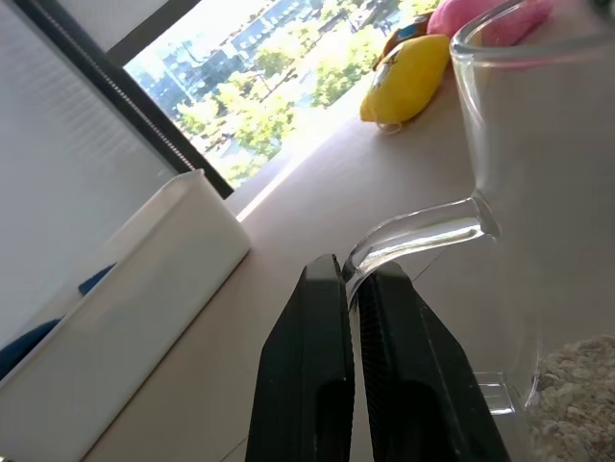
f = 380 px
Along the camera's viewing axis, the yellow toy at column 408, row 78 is 0.360 m out.
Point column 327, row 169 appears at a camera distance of 0.420 m.
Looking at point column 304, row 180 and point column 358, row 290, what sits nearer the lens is point column 358, row 290.
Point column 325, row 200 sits 0.366 m from the camera.
